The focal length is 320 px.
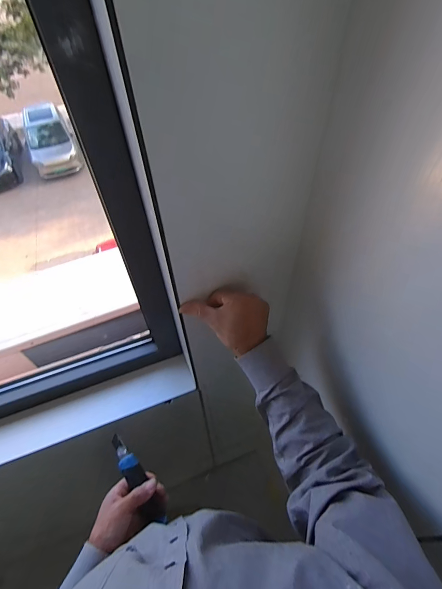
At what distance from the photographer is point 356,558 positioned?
289 millimetres

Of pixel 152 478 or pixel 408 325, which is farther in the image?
pixel 408 325

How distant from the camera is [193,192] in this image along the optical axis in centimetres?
64.9

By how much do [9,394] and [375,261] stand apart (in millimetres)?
803

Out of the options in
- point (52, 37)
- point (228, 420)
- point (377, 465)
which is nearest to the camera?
point (52, 37)

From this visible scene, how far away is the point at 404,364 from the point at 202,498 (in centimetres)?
105.7

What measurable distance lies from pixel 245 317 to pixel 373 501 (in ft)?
0.86

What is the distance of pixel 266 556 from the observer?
31.1 cm

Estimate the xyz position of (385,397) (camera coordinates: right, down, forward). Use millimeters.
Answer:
(297, 187, 575)

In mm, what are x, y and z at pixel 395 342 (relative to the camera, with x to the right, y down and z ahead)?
(320, 89, 583)

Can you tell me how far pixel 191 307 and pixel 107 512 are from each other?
31.6cm

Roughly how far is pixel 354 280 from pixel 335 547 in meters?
0.46

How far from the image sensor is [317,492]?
15.59 inches

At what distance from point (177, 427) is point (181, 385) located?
0.50m

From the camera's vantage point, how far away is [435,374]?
515 mm

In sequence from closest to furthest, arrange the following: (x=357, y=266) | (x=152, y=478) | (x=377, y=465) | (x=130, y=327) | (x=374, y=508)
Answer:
(x=374, y=508), (x=377, y=465), (x=152, y=478), (x=357, y=266), (x=130, y=327)

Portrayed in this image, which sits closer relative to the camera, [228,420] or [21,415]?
[21,415]

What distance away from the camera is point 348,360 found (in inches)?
25.26

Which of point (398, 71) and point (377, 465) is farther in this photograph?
point (398, 71)

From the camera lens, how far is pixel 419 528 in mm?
393

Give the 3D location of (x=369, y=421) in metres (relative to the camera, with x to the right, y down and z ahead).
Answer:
(0.273, 0.233, 0.583)

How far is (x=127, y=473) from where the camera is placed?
51.9 cm

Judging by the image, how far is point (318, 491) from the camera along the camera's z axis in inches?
15.55
